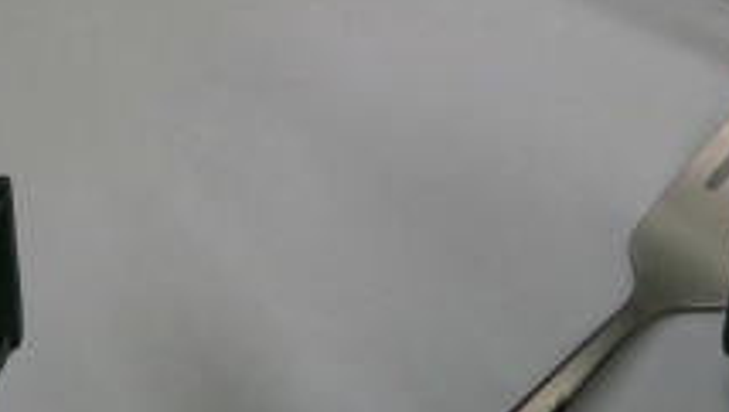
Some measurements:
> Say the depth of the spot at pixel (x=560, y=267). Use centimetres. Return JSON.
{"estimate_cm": 14.9}
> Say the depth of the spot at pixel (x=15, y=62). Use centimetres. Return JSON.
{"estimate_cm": 19.9}
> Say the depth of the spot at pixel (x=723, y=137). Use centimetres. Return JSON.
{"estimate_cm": 16.3}
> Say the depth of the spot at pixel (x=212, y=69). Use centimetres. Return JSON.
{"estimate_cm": 19.0}
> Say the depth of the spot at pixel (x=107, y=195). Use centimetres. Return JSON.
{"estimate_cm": 16.8}
